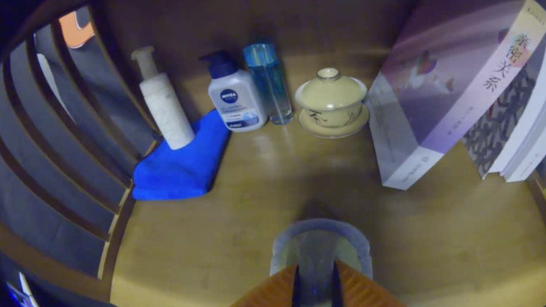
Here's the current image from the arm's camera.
[request] What depth would a depth sensor at the camera report for the saucer at pixel 334,131, in inches? Number only.
[reply] 10.3
[request] What depth would a depth sensor at the camera report for the wooden countertop at pixel 442,249, in inches? Number only.
[reply] 5.5
[request] What depth would a depth sensor at the camera report for the blue cloth at pixel 180,167, in inches? Number only.
[reply] 10.9
